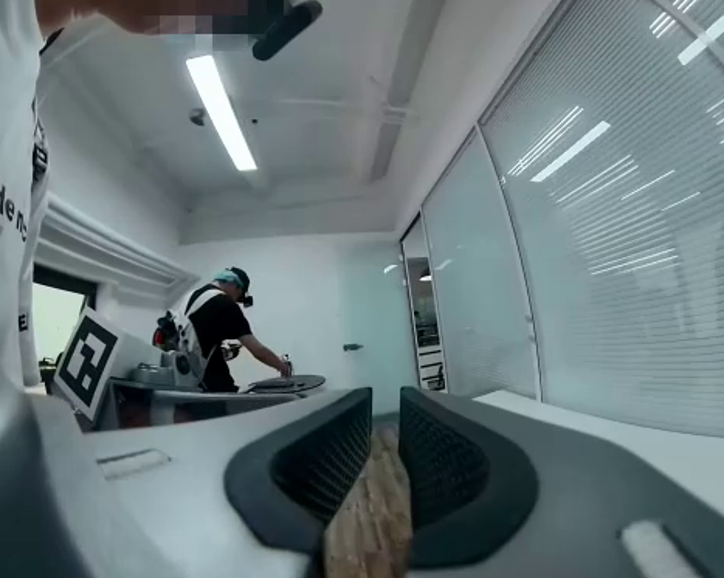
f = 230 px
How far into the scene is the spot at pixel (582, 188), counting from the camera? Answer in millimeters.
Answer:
Close to 663 mm.
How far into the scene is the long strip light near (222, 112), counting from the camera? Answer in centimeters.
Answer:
Close to 148.8 cm.
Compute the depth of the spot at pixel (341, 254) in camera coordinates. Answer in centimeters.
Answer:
Looks like 330.6 cm.
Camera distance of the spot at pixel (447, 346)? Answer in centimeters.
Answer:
The depth is 202.8 cm.
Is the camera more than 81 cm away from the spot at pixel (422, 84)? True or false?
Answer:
true
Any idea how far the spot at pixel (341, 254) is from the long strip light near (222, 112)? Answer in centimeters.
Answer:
Looks like 221.2 cm.
